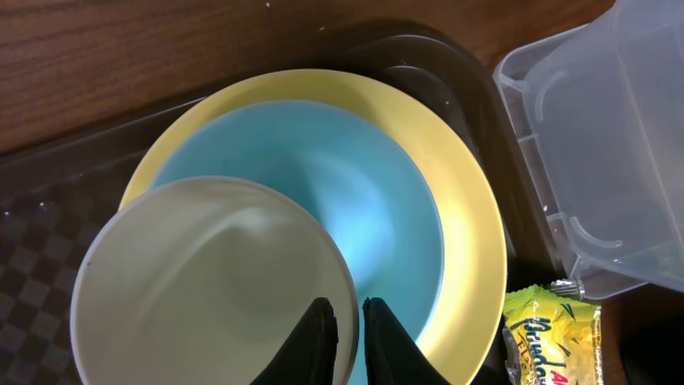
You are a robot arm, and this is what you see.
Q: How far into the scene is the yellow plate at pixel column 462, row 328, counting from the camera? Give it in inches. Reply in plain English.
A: It's about 6.7 inches away.
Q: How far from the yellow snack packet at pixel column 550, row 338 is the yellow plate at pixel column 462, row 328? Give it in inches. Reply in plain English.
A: About 1.7 inches.
